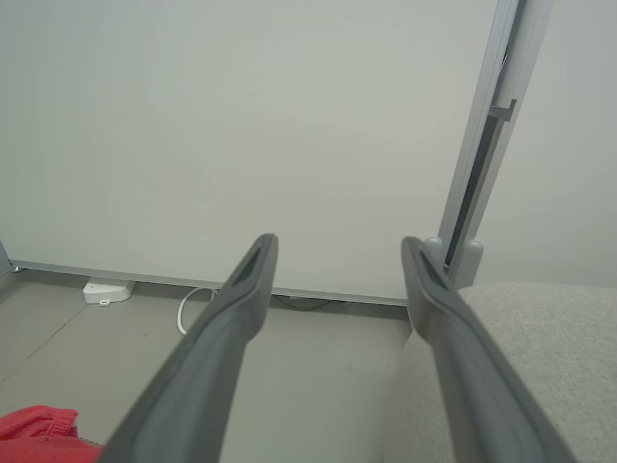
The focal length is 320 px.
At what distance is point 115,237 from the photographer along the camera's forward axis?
27.30 inches

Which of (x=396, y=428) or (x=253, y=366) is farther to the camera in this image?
(x=253, y=366)

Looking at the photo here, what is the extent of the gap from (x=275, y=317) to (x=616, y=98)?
75.5 centimetres

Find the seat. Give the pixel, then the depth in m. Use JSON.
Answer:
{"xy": [544, 335], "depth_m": 0.236}

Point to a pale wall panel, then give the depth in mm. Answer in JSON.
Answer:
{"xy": [191, 129], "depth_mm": 557}

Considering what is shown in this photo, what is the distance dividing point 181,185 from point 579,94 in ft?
2.26

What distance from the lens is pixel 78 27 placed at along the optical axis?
50.3 centimetres

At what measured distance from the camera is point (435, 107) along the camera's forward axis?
0.48 metres

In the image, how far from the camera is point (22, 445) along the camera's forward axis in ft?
0.80

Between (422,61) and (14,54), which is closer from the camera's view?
(422,61)

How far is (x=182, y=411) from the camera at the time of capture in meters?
0.06

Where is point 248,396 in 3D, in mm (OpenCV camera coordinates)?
(-106, 292, 569)

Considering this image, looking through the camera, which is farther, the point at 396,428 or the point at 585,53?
the point at 585,53

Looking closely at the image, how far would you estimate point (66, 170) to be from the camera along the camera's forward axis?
2.070ft

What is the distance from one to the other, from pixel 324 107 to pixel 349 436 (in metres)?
0.54

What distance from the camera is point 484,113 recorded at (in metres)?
0.47

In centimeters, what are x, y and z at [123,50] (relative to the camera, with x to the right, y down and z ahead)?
(-28.9, -28.4, 51.0)

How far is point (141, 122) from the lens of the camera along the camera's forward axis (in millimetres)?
563

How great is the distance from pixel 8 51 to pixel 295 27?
1.590 feet
